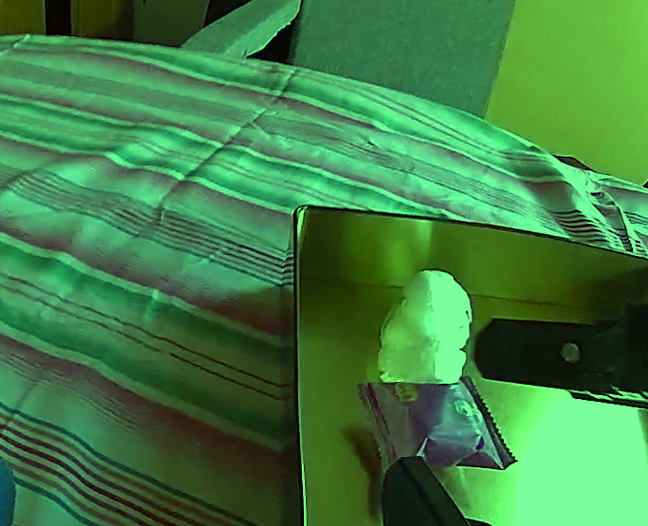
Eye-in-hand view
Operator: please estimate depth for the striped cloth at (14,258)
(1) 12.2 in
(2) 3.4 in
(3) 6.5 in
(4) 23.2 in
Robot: 1
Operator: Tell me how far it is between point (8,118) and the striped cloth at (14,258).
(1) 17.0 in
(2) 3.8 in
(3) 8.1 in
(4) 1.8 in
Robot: 3
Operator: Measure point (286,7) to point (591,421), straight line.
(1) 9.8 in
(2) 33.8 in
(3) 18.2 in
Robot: 2
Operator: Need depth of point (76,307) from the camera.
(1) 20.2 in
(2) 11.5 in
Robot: 2
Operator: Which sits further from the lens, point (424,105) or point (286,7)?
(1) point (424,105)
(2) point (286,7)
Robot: 2
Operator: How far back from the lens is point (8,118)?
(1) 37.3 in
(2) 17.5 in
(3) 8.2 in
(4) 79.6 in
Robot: 2
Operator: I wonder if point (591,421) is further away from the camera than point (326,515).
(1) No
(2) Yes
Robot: 2
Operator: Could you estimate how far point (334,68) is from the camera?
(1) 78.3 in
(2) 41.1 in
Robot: 2
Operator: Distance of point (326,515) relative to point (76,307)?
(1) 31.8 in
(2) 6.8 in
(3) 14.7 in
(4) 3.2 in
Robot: 2
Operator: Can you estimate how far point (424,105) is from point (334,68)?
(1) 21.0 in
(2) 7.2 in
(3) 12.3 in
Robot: 1
